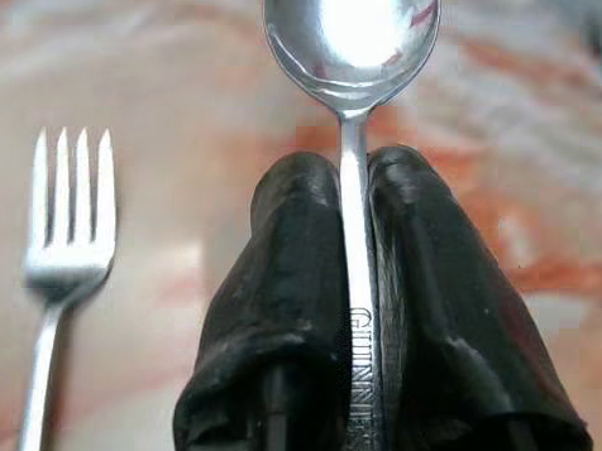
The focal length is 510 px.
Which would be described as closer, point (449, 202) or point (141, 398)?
point (449, 202)

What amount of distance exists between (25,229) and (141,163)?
4.5 cm

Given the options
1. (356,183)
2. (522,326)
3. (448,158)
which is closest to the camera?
(522,326)

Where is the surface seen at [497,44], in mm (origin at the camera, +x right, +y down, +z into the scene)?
(115, -106, 297)

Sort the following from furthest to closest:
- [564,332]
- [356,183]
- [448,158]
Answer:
[448,158] > [564,332] > [356,183]

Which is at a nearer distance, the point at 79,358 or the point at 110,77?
the point at 79,358

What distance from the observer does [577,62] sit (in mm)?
296

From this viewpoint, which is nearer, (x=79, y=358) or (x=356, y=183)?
(x=356, y=183)

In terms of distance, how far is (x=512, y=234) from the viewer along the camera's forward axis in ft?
0.632

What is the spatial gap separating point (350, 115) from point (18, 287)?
10.6 centimetres

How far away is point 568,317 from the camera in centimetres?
16.9

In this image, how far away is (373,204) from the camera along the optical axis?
8.8 cm

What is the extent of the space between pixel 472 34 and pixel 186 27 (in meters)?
0.163

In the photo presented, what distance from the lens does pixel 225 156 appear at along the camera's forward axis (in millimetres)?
200

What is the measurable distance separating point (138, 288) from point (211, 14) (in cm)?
18.0

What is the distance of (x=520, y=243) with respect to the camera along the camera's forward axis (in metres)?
0.190

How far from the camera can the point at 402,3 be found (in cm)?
11.7

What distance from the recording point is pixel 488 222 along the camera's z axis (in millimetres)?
195

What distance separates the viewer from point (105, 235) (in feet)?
0.540

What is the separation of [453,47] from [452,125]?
7.7 cm

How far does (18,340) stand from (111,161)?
0.242ft

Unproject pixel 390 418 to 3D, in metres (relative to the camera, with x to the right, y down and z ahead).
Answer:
(0.012, 0.025, 0.066)

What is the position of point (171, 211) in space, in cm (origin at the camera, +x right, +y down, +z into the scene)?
(-4.3, -0.4, 17.5)
